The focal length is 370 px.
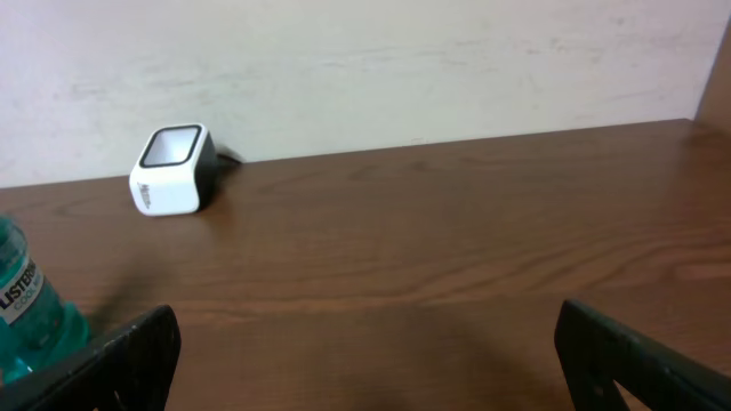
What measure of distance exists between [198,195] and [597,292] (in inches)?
17.53

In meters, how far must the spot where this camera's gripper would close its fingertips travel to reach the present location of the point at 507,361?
0.212

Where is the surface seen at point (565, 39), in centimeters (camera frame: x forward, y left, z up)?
(52.5, -29.1, 23.5)

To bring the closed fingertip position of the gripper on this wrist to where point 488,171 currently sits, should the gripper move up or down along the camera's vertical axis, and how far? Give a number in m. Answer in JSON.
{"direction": "up", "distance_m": 0.079}

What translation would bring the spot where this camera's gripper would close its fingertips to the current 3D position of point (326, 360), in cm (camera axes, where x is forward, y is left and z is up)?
(18.3, 2.7, -8.3)

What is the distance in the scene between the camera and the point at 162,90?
21.69 inches

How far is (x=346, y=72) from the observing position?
54.2 centimetres

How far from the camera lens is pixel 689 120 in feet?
1.912

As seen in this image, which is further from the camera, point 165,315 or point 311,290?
point 311,290

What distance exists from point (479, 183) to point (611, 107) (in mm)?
286

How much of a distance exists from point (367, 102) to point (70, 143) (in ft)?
1.578

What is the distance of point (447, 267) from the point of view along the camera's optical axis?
0.351 meters

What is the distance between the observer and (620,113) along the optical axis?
581 mm

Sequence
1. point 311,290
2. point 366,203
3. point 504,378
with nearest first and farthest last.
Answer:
point 504,378, point 311,290, point 366,203

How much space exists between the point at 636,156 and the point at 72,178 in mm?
872

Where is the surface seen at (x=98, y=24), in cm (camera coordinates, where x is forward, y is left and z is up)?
(50.6, 36.4, 24.8)

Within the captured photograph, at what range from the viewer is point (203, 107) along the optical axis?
566mm

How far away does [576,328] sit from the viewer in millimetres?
86

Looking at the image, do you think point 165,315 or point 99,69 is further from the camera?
point 99,69

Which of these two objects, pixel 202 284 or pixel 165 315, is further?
pixel 202 284

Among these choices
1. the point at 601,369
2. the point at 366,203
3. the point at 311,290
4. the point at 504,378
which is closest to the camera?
the point at 601,369

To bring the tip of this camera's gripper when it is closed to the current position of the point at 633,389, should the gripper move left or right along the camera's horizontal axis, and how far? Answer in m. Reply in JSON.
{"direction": "right", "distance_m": 0.051}

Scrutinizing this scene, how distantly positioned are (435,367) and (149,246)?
354 mm

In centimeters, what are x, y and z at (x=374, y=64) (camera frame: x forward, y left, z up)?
(53.7, -1.7, 20.3)

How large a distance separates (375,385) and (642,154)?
0.488 meters

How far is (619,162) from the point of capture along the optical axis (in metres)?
0.491

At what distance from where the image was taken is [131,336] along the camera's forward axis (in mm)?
76
